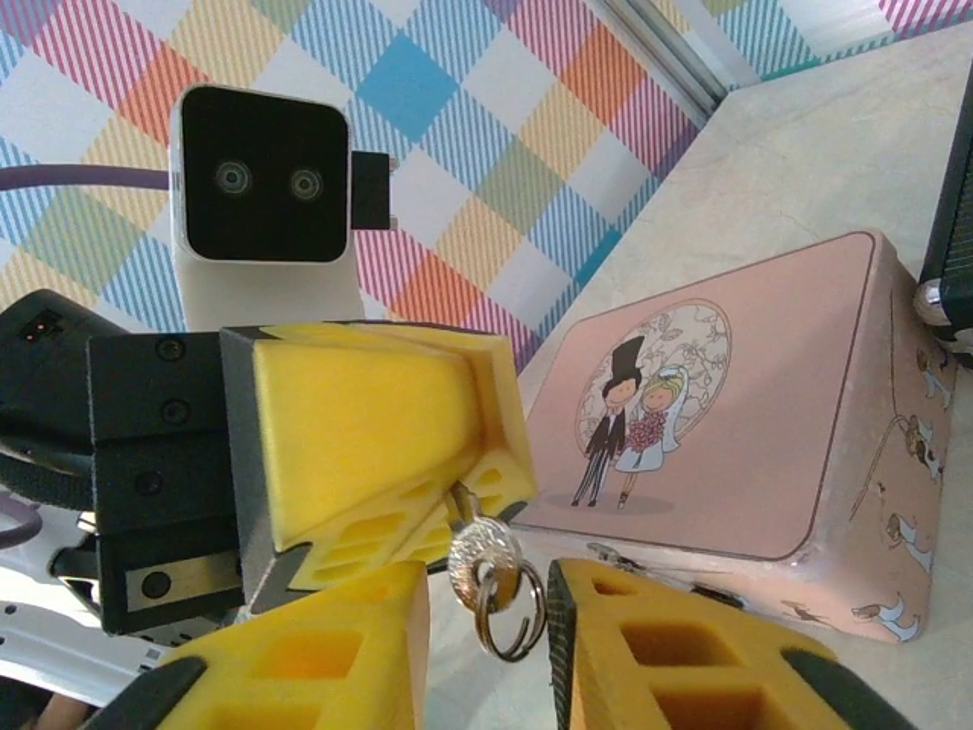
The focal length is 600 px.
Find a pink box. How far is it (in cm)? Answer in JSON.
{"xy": [715, 426], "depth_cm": 29.7}
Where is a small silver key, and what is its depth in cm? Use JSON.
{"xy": [490, 557], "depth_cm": 8.9}
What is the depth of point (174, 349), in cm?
13.8
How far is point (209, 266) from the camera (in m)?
0.159
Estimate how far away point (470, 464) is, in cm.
8.7
